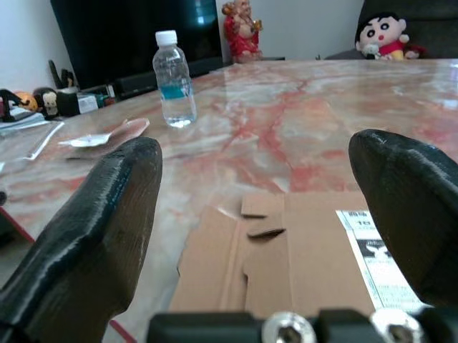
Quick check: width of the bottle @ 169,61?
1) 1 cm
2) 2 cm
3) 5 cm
3) 5 cm
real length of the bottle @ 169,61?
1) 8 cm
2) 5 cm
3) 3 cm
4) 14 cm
4) 14 cm
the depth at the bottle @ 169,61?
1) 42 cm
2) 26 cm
1) 42 cm
